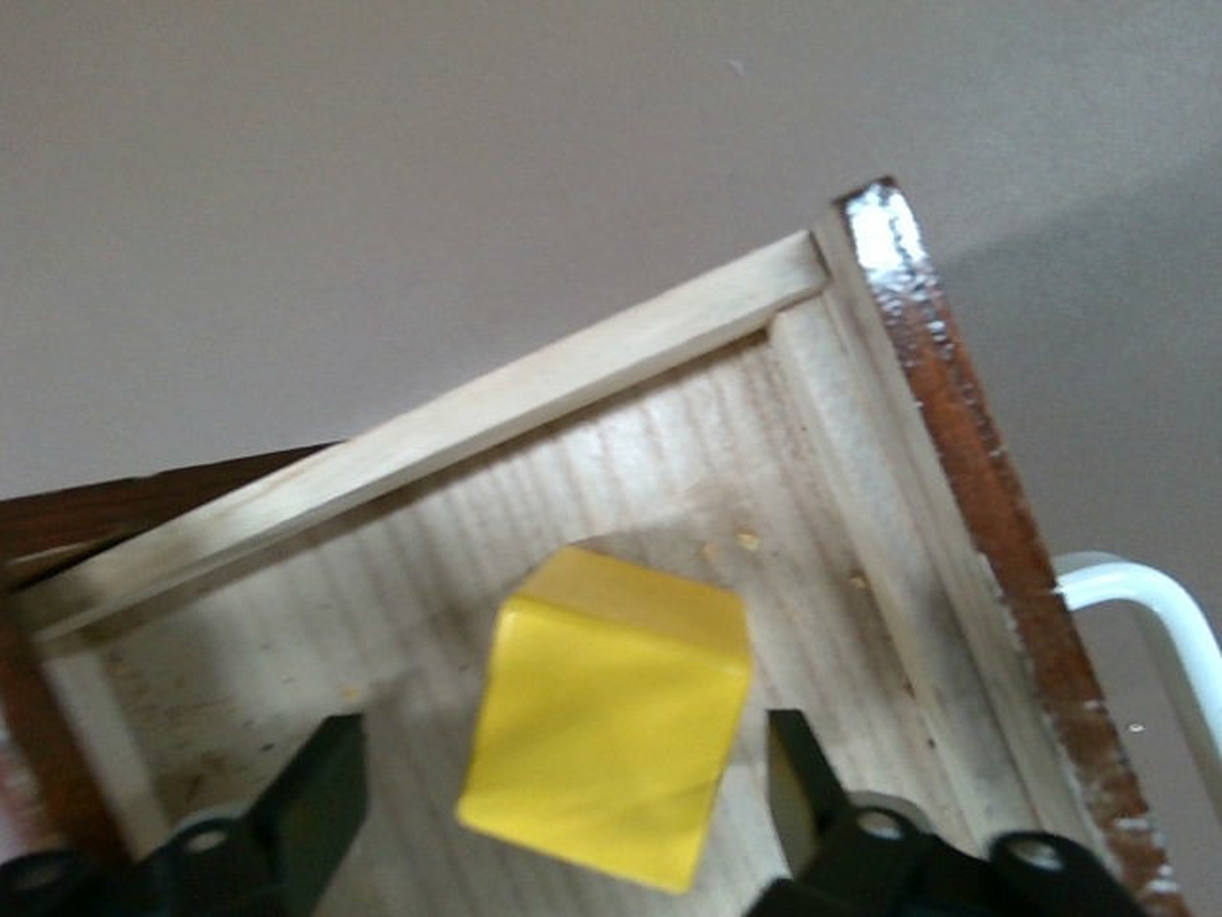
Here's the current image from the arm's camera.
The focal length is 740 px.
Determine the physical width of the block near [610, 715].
About 0.048 m
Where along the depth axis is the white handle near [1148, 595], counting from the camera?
About 0.141 m
